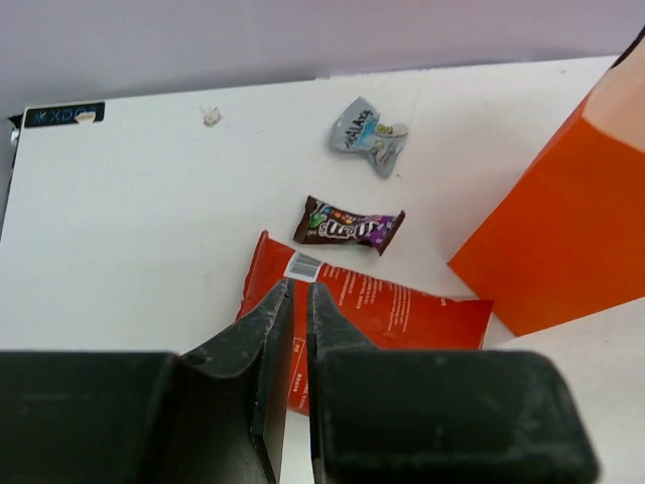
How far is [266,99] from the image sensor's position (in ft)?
1.830

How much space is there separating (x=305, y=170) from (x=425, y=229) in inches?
6.68

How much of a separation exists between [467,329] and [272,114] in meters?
0.374

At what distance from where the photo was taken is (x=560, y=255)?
28.9 cm

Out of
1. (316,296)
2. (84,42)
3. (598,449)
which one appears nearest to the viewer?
(316,296)

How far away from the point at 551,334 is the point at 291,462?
0.316 meters

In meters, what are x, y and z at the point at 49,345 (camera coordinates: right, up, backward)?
(-0.300, -0.113, -0.443)

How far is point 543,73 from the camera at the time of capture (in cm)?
56.8

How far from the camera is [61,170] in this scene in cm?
52.2

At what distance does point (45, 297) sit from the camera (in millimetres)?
463

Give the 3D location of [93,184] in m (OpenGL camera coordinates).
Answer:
(-0.291, 0.081, -0.515)

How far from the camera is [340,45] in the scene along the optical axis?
1.741ft

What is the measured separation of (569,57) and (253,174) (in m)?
0.499

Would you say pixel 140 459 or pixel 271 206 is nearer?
pixel 140 459

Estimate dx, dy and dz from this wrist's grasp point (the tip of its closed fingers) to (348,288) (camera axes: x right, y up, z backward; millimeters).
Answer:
(37, -24, -228)

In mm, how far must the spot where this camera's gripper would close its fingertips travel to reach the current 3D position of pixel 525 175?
213

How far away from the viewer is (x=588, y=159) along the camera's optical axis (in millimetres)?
229

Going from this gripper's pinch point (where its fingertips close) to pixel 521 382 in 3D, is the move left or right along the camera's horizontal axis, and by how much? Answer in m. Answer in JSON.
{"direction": "right", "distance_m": 0.022}

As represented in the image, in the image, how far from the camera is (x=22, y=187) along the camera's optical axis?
1.688 feet

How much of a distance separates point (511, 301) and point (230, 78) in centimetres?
46.5

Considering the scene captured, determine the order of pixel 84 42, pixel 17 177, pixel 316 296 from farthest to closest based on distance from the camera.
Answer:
1. pixel 17 177
2. pixel 84 42
3. pixel 316 296

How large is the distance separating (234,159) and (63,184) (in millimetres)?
226

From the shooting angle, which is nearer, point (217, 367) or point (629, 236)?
point (217, 367)

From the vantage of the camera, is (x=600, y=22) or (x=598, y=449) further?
(x=600, y=22)

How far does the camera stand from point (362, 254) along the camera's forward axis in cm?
47.6

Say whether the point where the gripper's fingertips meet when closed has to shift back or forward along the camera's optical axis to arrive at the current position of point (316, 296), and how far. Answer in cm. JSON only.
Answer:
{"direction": "back", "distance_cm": 2.6}

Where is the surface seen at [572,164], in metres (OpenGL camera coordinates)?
(0.158, 0.050, -0.240)
